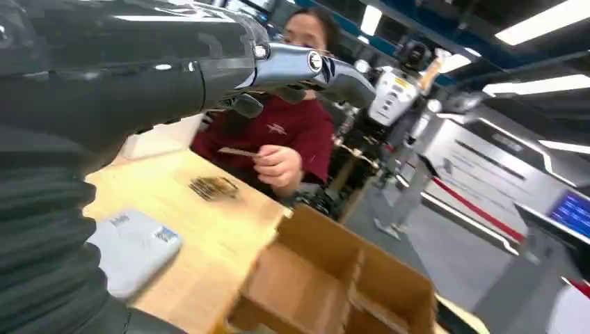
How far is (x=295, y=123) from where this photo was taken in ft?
2.518

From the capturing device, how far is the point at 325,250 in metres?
0.348

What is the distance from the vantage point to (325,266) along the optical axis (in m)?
0.353

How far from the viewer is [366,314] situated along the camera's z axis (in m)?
0.283

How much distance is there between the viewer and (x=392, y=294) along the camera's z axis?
1.135ft

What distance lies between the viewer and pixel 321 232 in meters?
0.344

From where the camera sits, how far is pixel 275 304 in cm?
29.9
